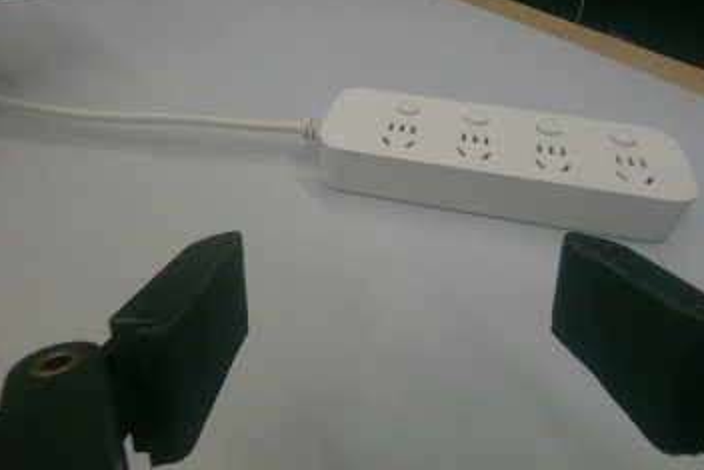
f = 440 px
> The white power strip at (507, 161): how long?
19.7 centimeters.
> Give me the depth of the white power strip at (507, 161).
23.1 centimeters.
